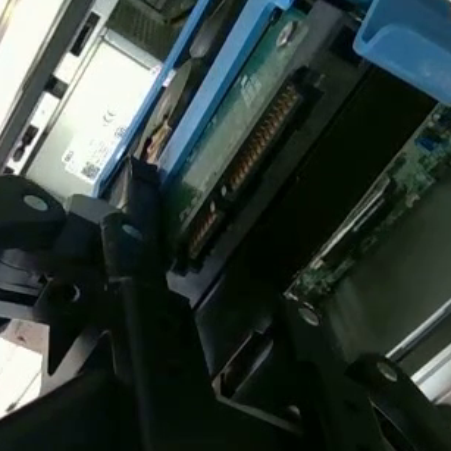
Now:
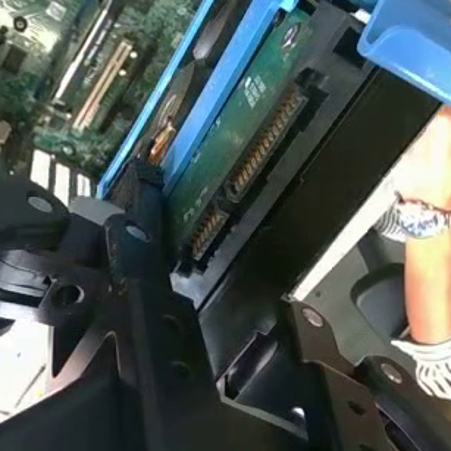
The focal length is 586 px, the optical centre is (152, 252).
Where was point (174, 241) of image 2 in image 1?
moved
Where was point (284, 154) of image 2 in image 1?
moved
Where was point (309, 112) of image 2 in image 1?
moved
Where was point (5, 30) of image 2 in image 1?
hidden
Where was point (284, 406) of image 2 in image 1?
on the gripper
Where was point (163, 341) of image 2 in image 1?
on the gripper
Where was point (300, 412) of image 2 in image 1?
on the gripper
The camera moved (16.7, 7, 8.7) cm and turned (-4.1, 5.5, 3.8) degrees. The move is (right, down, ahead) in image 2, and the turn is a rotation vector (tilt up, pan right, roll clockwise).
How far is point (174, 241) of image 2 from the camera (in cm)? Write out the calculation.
In image 1: it moved, so can't triangulate
Depth by eye ≈ 13.7 cm
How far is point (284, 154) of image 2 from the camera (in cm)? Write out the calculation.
In image 1: it moved, so can't triangulate
Depth by eye ≈ 12.0 cm
